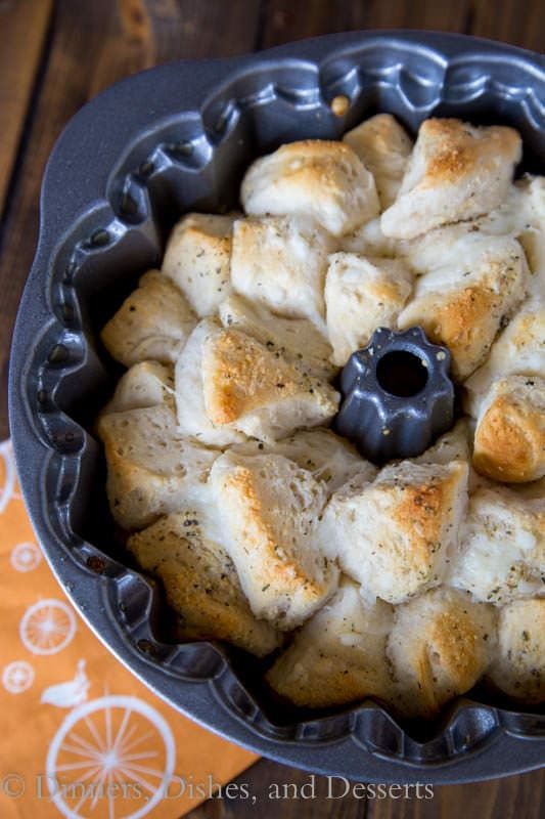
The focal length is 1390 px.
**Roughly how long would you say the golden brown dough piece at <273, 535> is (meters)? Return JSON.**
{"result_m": 0.057}

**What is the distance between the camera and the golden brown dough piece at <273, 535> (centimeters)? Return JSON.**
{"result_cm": 45.2}

